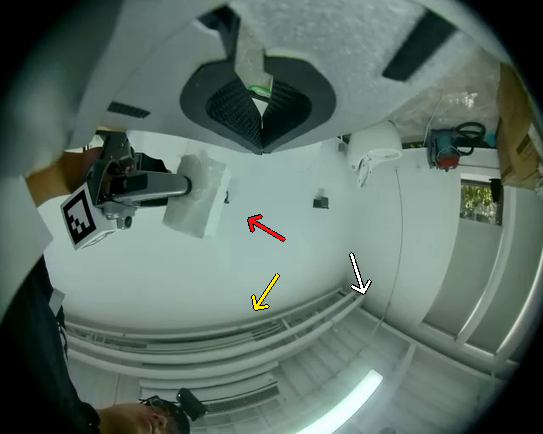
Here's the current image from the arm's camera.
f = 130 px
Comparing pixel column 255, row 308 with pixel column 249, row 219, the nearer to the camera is pixel column 249, row 219.
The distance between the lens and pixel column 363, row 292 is 5.9 ft.
